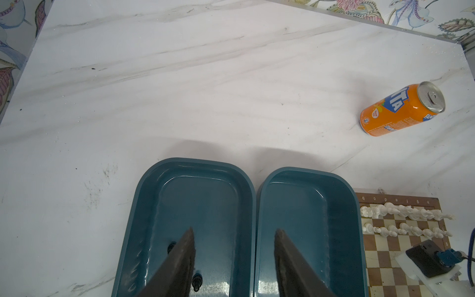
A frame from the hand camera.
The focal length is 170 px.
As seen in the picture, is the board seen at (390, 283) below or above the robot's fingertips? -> below
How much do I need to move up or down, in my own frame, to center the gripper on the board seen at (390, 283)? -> down 24.6 cm
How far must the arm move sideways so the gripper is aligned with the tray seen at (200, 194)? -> left 5.7 cm
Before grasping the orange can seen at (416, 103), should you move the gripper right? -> yes
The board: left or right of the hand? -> right
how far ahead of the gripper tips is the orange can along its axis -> about 21.4 cm
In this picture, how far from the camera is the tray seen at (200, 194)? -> about 29.0 cm
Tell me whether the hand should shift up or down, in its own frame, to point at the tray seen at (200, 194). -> down
